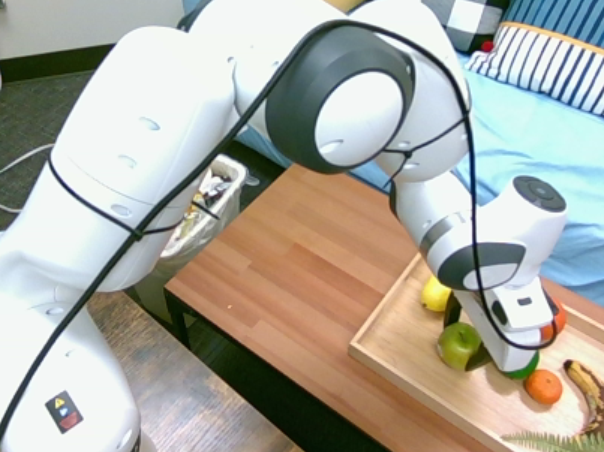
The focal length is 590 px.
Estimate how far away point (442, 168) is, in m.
0.55
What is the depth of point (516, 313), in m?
0.75
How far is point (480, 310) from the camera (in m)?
0.84
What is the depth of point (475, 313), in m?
0.86
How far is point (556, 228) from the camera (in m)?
0.70
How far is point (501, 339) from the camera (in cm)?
79.9
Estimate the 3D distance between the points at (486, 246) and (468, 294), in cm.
21.7
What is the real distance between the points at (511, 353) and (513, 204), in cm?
21.4
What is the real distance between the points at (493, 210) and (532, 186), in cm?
5.5
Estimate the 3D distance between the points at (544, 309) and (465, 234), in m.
0.18
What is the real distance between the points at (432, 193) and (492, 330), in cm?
22.9
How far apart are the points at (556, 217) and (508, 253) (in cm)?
7.2
